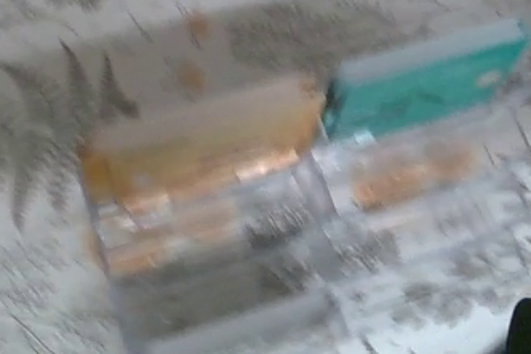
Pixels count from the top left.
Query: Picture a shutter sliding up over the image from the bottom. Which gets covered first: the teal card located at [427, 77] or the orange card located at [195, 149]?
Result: The orange card.
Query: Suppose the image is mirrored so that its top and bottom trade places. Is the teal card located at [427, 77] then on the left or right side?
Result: Right.
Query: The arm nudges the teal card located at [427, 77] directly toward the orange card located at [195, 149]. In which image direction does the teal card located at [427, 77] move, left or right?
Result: Left.
